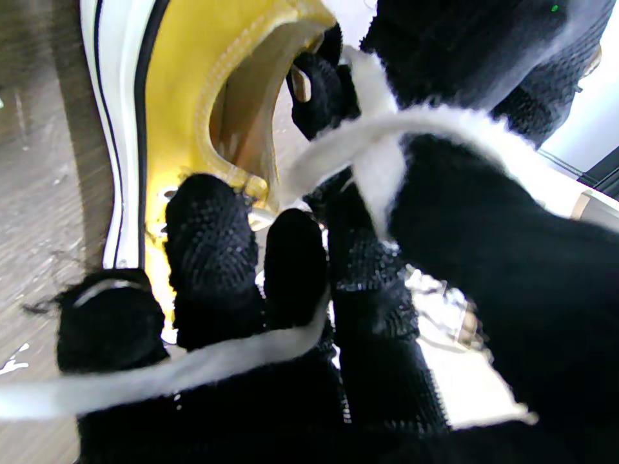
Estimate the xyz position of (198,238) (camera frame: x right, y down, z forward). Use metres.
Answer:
(-0.026, 0.001, 0.080)

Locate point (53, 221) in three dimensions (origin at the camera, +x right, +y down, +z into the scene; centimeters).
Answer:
(-10.1, -0.4, 12.8)

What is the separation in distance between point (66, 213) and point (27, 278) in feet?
0.098

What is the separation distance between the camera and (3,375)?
0.141m

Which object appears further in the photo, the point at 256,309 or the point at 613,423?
the point at 256,309

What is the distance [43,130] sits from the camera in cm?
10.6

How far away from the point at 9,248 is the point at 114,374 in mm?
81

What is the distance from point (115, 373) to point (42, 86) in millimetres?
88

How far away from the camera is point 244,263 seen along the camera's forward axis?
3.39 inches

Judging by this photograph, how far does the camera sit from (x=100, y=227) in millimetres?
157

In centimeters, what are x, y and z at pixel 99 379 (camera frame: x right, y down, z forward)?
(-4.6, 3.2, 7.2)

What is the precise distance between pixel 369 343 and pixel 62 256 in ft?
0.437

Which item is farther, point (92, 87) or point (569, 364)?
point (92, 87)

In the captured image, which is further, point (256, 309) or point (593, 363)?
point (256, 309)

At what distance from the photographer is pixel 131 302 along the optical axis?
7.2 cm

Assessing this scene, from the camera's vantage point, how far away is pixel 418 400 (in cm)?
9.4

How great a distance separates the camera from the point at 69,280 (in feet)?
0.507

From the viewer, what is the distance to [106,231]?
16.3cm

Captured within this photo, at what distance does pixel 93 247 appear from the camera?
160 millimetres

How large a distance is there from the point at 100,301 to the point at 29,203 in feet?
0.240

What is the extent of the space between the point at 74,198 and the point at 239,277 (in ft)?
0.310
